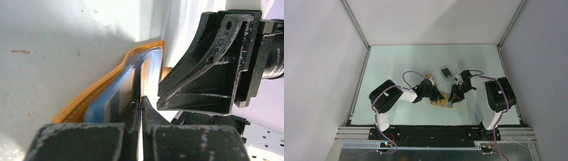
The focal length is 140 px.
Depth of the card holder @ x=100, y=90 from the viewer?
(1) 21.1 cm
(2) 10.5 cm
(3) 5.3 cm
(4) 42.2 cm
2
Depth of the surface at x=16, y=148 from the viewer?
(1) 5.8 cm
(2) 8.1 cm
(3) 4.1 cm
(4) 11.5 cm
2
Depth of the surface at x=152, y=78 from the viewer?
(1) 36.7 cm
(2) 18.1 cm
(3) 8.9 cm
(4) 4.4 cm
2
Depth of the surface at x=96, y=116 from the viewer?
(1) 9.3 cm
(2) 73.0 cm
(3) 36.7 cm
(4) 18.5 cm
1
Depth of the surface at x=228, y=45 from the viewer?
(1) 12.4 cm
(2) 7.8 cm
1
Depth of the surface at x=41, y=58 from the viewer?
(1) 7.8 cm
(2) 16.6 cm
1
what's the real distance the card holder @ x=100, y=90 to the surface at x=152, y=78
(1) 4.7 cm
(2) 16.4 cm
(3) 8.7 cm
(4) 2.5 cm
3
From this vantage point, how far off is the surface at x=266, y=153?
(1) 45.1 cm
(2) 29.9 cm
2
